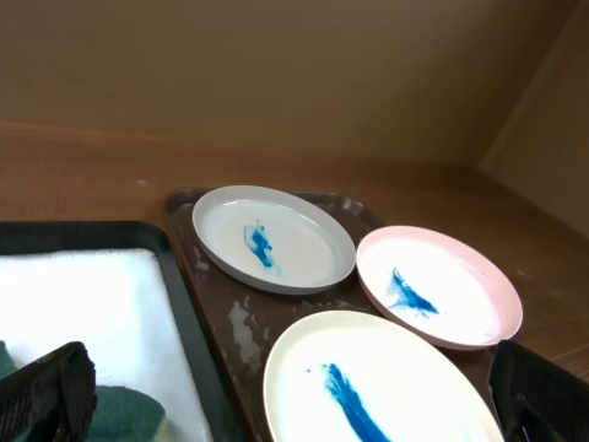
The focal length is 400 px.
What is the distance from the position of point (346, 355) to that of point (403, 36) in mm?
587

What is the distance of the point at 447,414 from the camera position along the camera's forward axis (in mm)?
315

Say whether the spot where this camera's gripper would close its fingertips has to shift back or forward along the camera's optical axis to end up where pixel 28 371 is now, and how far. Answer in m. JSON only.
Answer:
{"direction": "back", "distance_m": 0.019}

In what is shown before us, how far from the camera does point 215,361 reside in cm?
29.0

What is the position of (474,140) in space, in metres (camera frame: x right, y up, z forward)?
(0.436, 0.195, 0.965)

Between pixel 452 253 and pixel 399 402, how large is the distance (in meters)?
0.274

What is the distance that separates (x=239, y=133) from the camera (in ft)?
2.188

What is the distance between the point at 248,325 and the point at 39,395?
26.2cm

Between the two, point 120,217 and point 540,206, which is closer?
point 120,217

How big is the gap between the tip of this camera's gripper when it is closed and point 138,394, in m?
0.181

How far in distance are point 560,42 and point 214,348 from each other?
3.246ft

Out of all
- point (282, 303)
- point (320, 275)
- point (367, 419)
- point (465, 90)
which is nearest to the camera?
point (367, 419)

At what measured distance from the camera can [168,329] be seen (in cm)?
29.7

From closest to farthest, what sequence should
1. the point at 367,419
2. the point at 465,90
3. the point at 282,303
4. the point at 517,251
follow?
the point at 367,419 < the point at 282,303 < the point at 517,251 < the point at 465,90

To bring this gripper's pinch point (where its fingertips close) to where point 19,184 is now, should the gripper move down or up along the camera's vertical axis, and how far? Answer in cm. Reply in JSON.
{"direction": "up", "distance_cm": 7.0}

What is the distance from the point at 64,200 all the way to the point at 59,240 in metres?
0.092

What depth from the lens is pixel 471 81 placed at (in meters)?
0.844

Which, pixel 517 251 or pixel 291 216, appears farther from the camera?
pixel 517 251

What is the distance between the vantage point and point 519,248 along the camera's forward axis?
0.662 m

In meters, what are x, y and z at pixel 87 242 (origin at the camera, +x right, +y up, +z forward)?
(-0.176, -0.018, 0.337)

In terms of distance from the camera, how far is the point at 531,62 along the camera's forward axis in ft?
2.913

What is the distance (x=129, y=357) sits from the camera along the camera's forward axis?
26.6 cm

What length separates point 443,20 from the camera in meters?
0.714

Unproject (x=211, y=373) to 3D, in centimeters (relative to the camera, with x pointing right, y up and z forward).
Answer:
(-5.9, -10.8, 28.1)

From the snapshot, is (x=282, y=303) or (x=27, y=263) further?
(x=282, y=303)

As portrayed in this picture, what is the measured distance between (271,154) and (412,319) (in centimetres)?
37.7

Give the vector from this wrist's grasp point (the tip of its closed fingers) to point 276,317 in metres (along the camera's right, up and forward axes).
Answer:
(-0.015, -0.051, 0.256)
